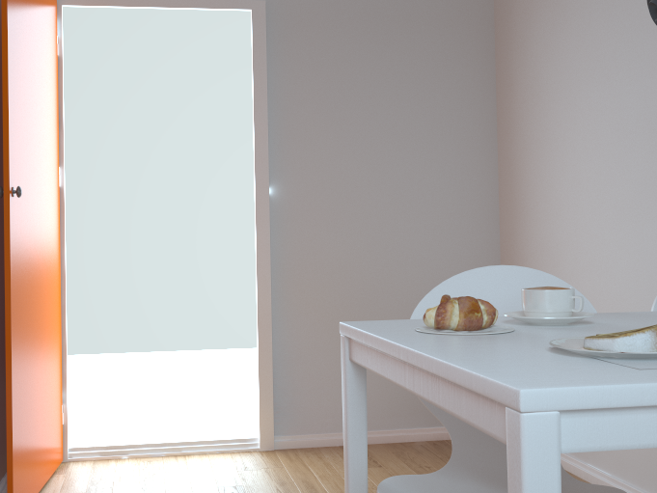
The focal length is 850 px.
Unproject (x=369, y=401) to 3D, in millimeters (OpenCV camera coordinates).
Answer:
(192, 723, 4021)

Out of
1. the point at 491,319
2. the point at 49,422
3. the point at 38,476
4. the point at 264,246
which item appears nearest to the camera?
the point at 491,319

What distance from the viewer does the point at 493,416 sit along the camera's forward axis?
3.20 feet

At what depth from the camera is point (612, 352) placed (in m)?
1.08

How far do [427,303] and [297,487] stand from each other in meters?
1.58

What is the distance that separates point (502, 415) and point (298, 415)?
3072mm

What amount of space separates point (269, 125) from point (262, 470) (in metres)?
1.53

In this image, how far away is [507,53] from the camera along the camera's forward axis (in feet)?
13.2

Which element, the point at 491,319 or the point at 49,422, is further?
the point at 49,422

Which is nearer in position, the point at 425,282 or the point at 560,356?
the point at 560,356

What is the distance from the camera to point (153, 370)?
1409 cm

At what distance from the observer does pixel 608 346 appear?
1138 millimetres

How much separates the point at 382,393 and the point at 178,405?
7.37 metres

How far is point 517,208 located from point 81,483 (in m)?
2.23

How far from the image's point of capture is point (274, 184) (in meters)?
3.93

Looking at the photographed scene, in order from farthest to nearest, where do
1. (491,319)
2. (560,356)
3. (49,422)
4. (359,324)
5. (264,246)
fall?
(264,246)
(49,422)
(359,324)
(491,319)
(560,356)

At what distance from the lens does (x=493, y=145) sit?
4155 mm

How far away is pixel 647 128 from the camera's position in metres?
2.94

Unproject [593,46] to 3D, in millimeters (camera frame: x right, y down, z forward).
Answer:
(996, -752, 3264)

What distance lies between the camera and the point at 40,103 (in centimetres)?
330

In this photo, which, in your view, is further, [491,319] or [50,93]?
[50,93]

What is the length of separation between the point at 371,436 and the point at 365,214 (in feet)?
3.38

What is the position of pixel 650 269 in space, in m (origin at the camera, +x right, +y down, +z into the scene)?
(1.08, 0.08, 2.95)
